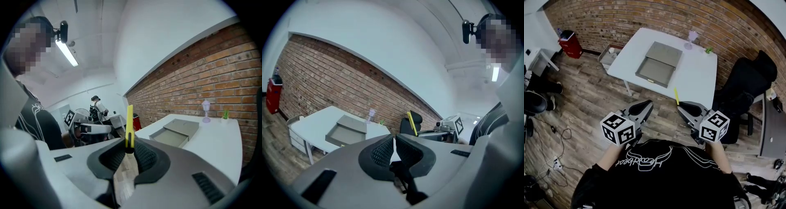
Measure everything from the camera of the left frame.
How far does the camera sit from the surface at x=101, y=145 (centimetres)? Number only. 6.7
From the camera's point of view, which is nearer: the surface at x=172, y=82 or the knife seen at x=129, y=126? knife seen at x=129, y=126
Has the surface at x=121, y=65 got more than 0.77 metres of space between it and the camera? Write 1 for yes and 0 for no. 1
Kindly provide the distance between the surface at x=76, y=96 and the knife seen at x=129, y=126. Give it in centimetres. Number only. 298.0
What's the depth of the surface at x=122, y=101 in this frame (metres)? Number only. 2.667
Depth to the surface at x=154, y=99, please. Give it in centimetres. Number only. 105.7
